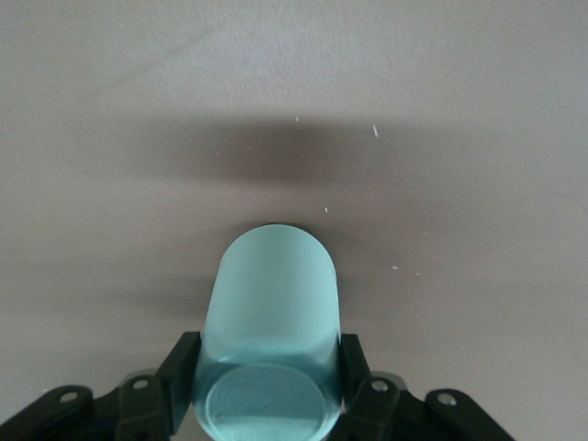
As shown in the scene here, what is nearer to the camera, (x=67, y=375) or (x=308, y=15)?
(x=308, y=15)

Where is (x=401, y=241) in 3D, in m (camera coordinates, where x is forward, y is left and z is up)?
(0.201, -0.059, -0.011)

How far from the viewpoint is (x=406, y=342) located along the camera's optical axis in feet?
0.736

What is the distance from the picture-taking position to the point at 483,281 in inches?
8.27

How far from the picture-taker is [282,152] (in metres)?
0.183

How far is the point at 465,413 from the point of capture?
99 millimetres

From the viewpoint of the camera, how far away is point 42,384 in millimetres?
233

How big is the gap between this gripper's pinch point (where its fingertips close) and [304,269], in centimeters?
4.0

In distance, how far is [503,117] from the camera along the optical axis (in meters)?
0.178

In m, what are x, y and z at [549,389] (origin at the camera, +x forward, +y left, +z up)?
(0.239, -0.172, -0.113)

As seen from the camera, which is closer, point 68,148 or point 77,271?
point 68,148

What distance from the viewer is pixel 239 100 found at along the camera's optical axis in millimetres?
175

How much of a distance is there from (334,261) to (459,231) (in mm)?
72

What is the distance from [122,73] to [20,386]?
0.706 ft

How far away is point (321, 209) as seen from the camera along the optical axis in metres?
0.194

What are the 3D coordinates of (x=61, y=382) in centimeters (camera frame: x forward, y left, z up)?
(23.3, 15.6, -10.6)

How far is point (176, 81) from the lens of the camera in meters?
0.171

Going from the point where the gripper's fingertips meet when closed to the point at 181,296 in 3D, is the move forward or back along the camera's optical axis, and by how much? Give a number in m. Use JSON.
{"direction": "forward", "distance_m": 0.048}

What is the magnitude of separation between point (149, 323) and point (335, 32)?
194 mm

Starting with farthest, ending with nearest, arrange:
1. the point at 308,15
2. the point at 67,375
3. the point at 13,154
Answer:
the point at 67,375, the point at 13,154, the point at 308,15

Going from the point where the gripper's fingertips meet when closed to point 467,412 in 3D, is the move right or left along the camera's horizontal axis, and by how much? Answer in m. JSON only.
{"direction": "right", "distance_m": 0.059}

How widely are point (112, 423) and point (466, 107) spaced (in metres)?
0.195

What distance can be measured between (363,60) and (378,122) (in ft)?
0.100

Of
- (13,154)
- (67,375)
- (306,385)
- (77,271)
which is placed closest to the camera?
(306,385)

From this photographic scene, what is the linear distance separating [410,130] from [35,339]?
25.6 centimetres

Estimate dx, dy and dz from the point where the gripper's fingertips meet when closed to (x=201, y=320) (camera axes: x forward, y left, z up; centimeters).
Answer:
(5.4, 4.7, -0.1)

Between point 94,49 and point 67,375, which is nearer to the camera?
point 94,49
